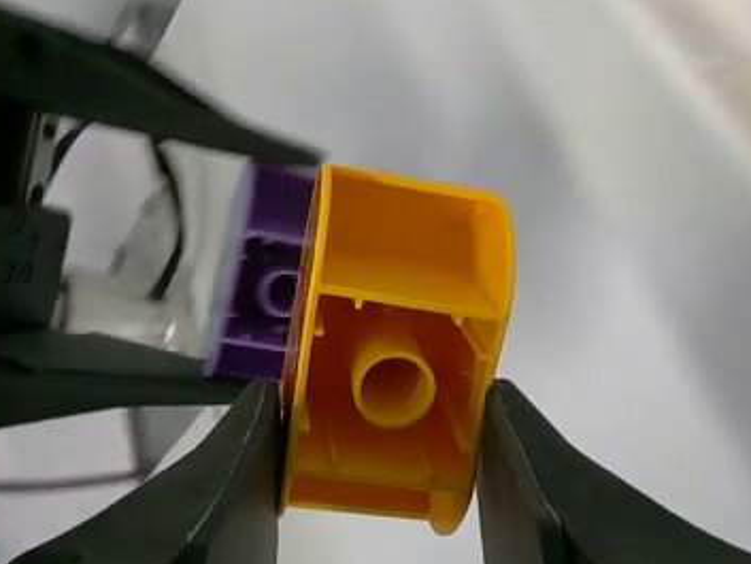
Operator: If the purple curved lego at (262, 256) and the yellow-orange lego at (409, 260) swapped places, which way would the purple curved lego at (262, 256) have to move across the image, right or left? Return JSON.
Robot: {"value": "right"}
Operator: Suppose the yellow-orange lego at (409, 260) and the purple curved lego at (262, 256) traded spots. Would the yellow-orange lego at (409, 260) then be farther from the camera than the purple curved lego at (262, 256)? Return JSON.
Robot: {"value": "yes"}
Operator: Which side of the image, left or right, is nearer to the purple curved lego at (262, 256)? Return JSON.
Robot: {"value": "left"}
